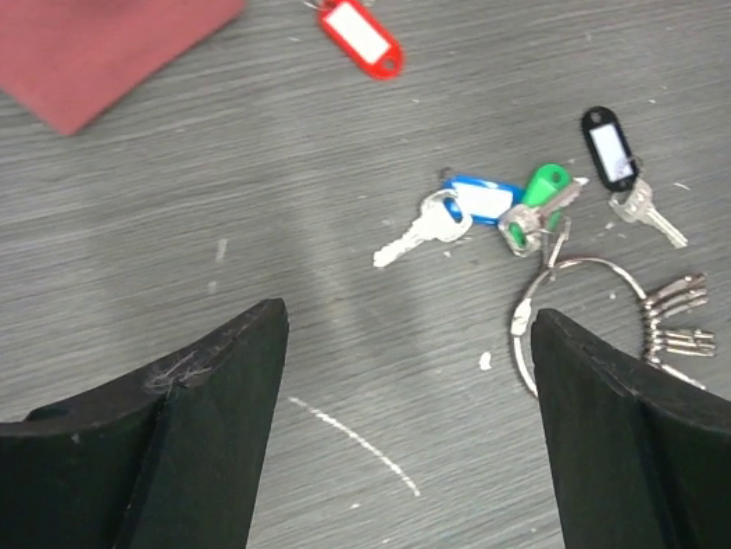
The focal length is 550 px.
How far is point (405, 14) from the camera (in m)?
0.275
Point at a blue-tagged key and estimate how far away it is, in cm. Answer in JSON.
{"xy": [485, 199], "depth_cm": 27.6}
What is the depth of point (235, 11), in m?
0.245
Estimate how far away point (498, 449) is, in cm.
27.4
